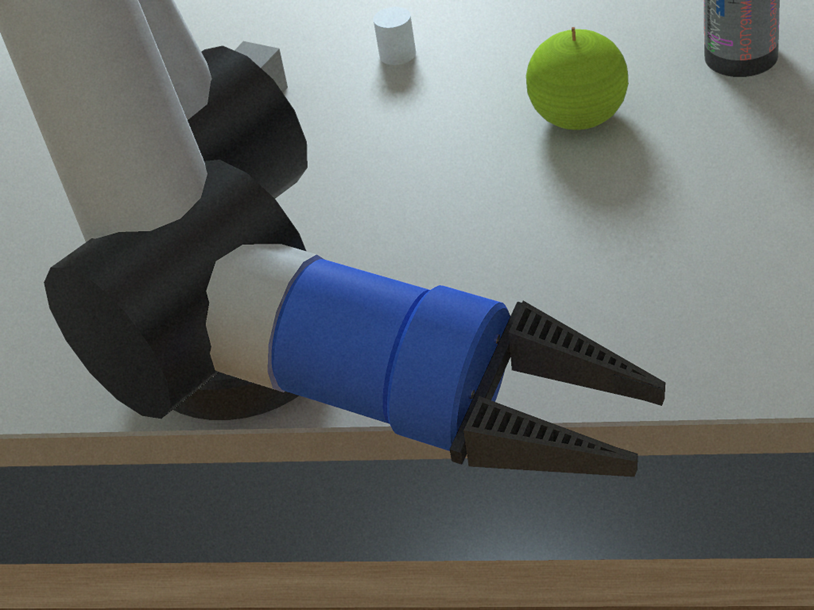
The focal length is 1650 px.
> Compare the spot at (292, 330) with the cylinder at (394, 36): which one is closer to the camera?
the spot at (292, 330)
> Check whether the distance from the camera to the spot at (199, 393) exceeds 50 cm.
yep
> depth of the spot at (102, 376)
87.8 cm
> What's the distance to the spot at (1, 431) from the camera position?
104.5 cm
